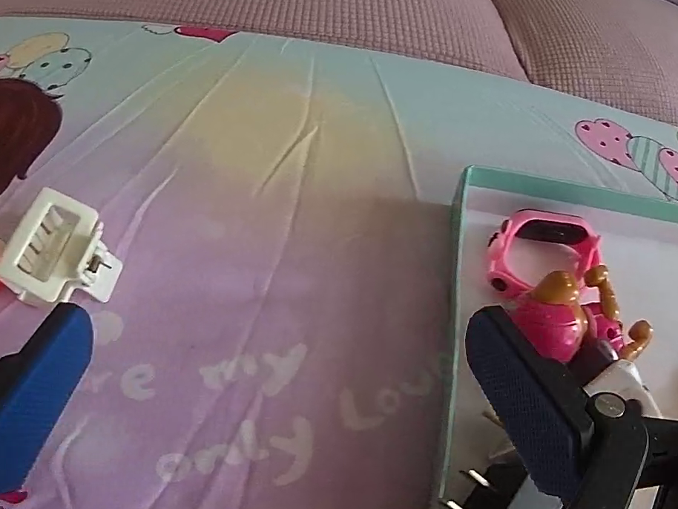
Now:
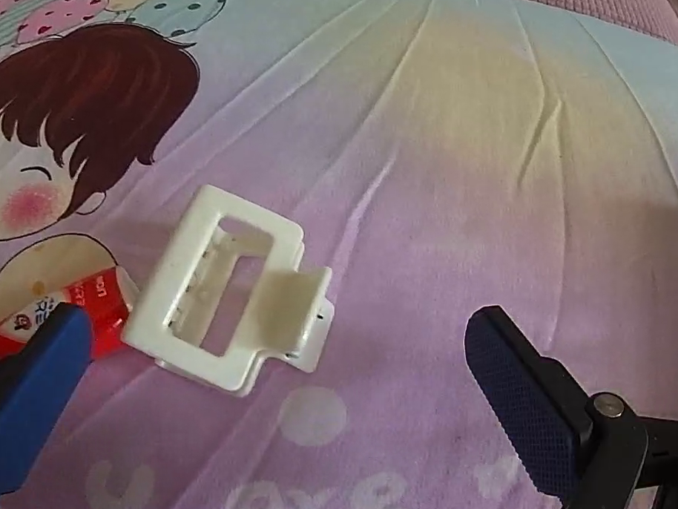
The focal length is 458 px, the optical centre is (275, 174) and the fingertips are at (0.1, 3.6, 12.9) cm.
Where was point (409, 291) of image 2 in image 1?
[170, 255]
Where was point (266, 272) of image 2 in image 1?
[72, 236]
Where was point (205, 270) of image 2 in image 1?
[49, 242]
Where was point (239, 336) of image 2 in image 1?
[55, 271]
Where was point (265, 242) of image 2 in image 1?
[76, 221]
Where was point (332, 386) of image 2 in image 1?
[117, 311]
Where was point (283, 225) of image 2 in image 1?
[86, 211]
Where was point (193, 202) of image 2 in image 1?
[36, 198]
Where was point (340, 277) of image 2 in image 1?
[127, 246]
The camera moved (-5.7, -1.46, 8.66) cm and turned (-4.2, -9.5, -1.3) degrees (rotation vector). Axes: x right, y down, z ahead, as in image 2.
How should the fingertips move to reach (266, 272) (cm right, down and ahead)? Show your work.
In image 1: (72, 236)
Lens distortion: too large to triangulate
Depth ≈ 12.1 cm
Right of the camera = (x − centre x) × depth / focal length = (266 − 275) × 12.1 / 458 = -0.2 cm
Down from the camera = (y − centre y) × depth / focal length = (272 − 174) × 12.1 / 458 = 2.6 cm
From the fingertips = (right, down, depth) − fingertips = (-0.2, 2.6, 12.1) − (0.1, 3.6, 12.9) = (-0.3, -1.0, -0.8) cm
Between the fingers? maybe
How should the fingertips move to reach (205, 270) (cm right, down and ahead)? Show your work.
In image 1: (49, 242)
Lens distortion: too large to triangulate
Depth ≈ 12.1 cm
Right of the camera = (x − centre x) × depth / focal length = (205 − 275) × 12.1 / 458 = -1.8 cm
Down from the camera = (y − centre y) × depth / focal length = (270 − 174) × 12.1 / 458 = 2.5 cm
From the fingertips = (right, down, depth) − fingertips = (-1.8, 2.5, 12.1) − (0.1, 3.6, 12.9) = (-1.9, -1.1, -0.8) cm
Between the fingers? maybe
